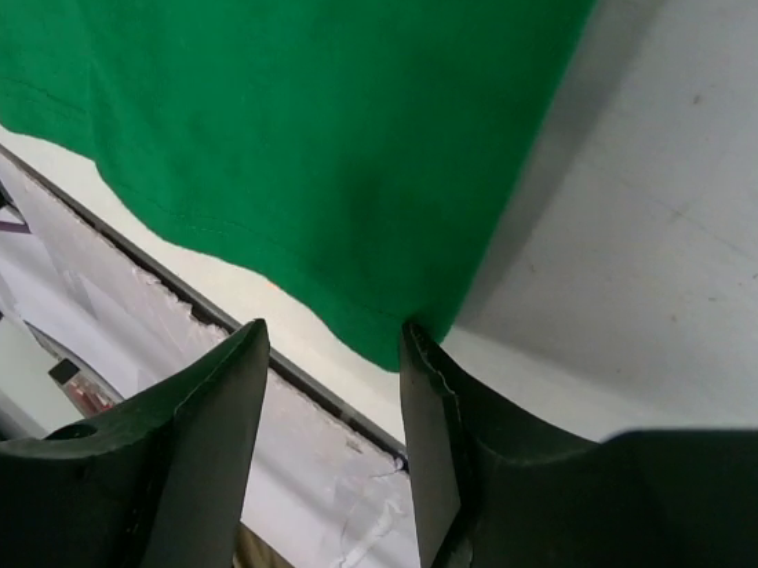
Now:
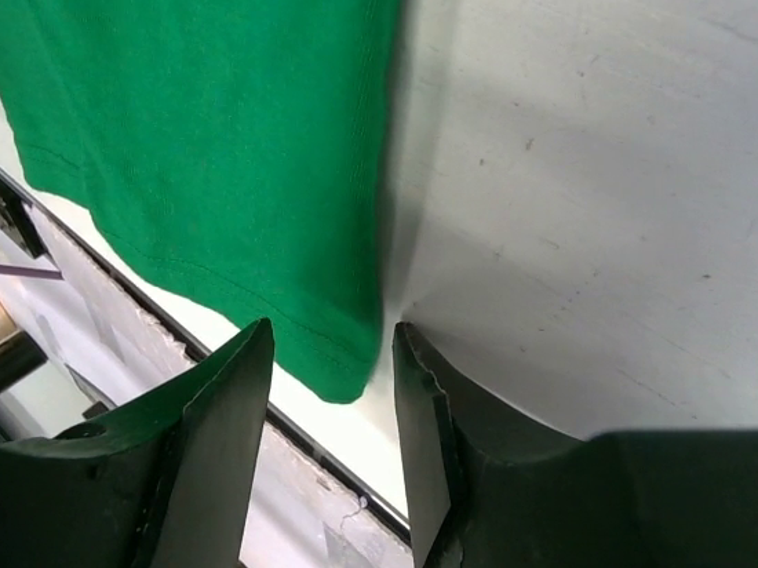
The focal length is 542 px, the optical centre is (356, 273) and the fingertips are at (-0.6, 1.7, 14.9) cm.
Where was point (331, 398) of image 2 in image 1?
[388, 366]
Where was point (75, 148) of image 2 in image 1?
[68, 82]
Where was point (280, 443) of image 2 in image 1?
[306, 406]
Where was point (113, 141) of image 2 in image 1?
[136, 73]
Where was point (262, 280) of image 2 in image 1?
[316, 243]
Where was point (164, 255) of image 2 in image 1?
[191, 212]
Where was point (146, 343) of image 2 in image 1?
[139, 303]
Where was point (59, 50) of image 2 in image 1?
out of view
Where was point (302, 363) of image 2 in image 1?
[356, 333]
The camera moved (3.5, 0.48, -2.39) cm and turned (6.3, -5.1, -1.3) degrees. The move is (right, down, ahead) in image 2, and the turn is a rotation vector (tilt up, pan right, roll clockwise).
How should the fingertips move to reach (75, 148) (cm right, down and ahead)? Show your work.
Same point in image 1: (68, 82)
Lens distortion: small
With the camera's turn undone = (68, 82) rotated by (-6.3, 5.1, 1.3) degrees = (138, 148)
Parallax in x = 138 - 75 = 63 px
Pixels from centre = 138 - 356 = -218 px
Depth = (focal length × move right - pixels from centre × move ahead) / parallax = (542 × 3.5 - (-218) × (-2.39)) / 63 = (1897 - 521.02) / 63 = 1375.98 / 63 = 21.8 cm
Right of the camera ≈ -11.4 cm
Down from the camera ≈ -5.1 cm
Offset = (right, down, depth) - fingertips = (-11.4, -5.1, 21.8) - (-0.6, 1.7, 14.9) = (-10.8, -6.8, 6.9) cm
Between the fingers? no
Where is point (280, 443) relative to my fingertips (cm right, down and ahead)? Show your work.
Same point in image 1: (306, 406)
Lens distortion: small
With the camera's turn undone = (306, 406) rotated by (-6.3, 5.1, 1.3) degrees = (350, 470)
Parallax in x = 350 - 280 = 70 px
Pixels from centre = 350 - 356 = -6 px
Depth = (focal length × move right - pixels from centre × move ahead) / parallax = (542 × 3.5 - (-6) × (-2.39)) / 70 = (1897 - 14.34) / 70 = 1882.66 / 70 = 26.9 cm
Right of the camera = (x - centre x) × depth / focal length = (280 - 356) × 26.9 / 542 = -3.8 cm
Down from the camera = (y - centre y) × depth / focal length = (443 - 273) × 26.9 / 542 = 8.4 cm
Offset = (right, down, depth) - fingertips = (-3.8, 8.4, 26.9) - (-0.6, 1.7, 14.9) = (-3.2, 6.7, 12.0) cm
Between the fingers? no
